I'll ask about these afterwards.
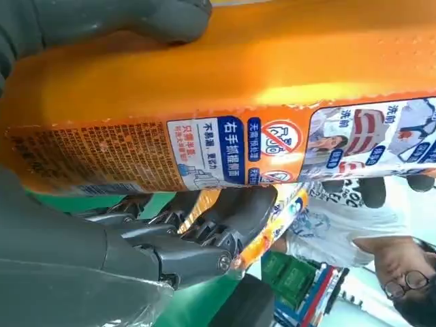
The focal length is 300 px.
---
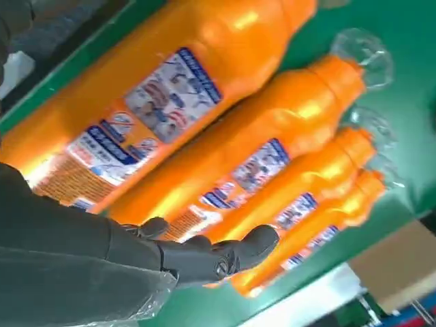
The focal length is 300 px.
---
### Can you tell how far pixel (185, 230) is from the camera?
30 centimetres

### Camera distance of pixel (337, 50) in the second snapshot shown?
27 centimetres

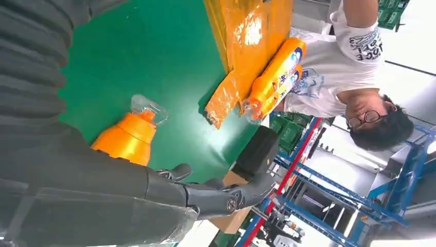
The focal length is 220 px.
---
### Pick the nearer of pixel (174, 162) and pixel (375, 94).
pixel (174, 162)

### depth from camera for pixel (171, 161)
51 centimetres

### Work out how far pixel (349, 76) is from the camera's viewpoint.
78 centimetres

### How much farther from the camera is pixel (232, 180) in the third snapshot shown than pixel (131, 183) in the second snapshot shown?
66 centimetres

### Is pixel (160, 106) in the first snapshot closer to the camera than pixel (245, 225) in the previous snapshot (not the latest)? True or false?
true

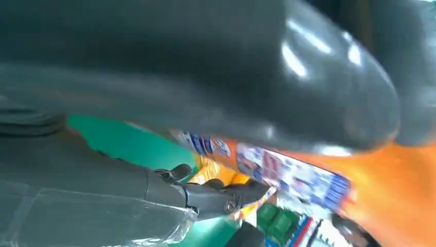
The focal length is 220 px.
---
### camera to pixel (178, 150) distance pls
40 centimetres

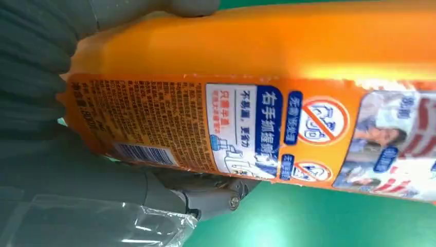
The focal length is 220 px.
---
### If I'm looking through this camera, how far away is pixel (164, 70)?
8 centimetres

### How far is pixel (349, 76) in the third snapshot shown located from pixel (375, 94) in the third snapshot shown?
11 centimetres

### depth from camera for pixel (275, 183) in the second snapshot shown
35 centimetres

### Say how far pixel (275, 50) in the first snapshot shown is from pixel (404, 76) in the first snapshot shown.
4 centimetres

